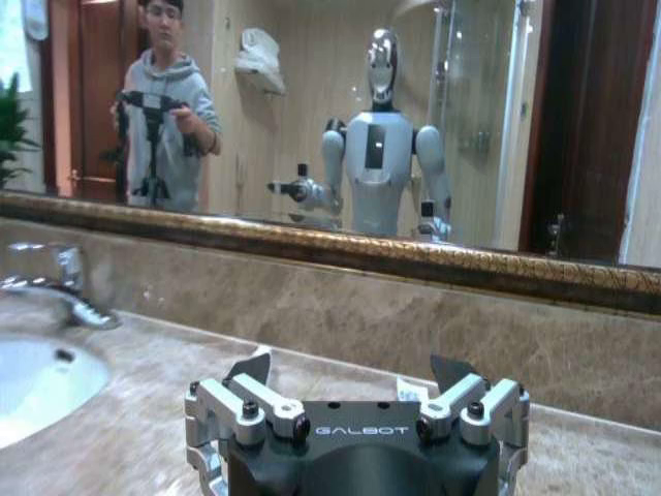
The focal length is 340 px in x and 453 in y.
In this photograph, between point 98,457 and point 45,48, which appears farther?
point 45,48

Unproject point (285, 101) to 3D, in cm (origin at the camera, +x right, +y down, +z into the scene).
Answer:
(-37.1, -91.3, 269.0)

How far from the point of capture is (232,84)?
214.2cm

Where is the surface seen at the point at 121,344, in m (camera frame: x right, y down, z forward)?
(-0.379, 0.122, 0.604)

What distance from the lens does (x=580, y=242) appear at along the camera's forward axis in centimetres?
116.7

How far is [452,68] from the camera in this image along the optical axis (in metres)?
2.033

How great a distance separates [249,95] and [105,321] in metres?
1.912

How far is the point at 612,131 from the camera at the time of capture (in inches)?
40.29

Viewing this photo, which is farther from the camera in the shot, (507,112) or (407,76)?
(407,76)

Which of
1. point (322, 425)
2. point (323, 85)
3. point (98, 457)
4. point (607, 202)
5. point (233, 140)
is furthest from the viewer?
point (323, 85)

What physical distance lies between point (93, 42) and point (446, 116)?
2.076m

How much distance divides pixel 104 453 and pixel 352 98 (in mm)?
2479

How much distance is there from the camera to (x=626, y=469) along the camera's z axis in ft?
1.358

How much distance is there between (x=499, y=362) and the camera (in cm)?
54.1

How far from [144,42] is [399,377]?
6.364ft

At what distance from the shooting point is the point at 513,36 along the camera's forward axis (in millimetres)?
1744

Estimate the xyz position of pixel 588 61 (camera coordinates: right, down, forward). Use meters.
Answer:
(0.924, -0.521, 1.204)

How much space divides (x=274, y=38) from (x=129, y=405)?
8.318ft

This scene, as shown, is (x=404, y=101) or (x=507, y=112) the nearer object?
(x=507, y=112)

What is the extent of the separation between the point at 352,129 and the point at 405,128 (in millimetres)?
203

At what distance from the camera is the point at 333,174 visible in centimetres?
145.5

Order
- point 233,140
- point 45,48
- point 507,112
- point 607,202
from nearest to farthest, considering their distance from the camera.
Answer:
point 607,202 < point 45,48 < point 507,112 < point 233,140

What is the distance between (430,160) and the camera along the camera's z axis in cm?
127.3
